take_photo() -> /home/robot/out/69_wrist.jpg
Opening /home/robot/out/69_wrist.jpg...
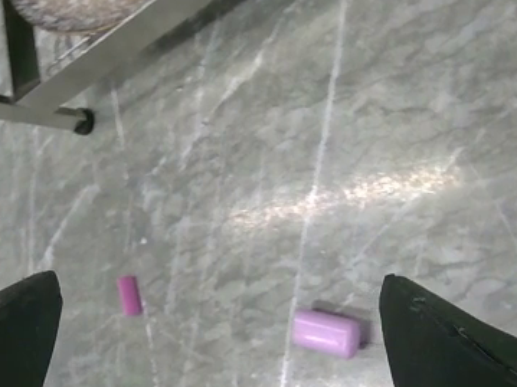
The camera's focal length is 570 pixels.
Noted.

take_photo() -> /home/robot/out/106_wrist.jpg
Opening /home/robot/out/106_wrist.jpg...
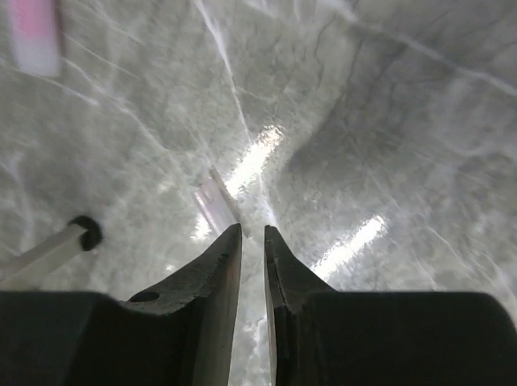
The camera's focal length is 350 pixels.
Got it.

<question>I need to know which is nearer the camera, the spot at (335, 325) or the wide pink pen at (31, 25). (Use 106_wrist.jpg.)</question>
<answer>The spot at (335, 325) is in front.</answer>
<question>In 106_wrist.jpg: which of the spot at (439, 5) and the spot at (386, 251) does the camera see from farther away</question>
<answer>The spot at (386, 251) is further away.</answer>
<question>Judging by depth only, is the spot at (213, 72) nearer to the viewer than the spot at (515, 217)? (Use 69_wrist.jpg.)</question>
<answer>Nope.</answer>
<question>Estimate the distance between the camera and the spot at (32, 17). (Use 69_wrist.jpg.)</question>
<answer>The spot at (32, 17) sits about 42.4 cm away.</answer>
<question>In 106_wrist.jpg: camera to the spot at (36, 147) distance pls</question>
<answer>The camera is 21.6 cm from the spot at (36, 147).</answer>
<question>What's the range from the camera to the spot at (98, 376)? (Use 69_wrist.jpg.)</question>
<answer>Approximately 46.9 cm.</answer>
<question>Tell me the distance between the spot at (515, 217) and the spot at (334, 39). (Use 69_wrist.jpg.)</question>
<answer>About 15.1 cm apart.</answer>
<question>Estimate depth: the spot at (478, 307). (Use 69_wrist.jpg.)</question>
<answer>Roughly 30.7 cm from the viewpoint.</answer>
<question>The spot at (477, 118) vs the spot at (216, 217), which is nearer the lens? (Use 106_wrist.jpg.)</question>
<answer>The spot at (477, 118) sits closer.</answer>
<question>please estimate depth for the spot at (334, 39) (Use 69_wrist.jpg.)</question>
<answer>The depth is 35.8 cm.</answer>
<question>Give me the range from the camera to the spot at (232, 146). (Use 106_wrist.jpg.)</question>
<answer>I'd estimate 17.8 cm.</answer>
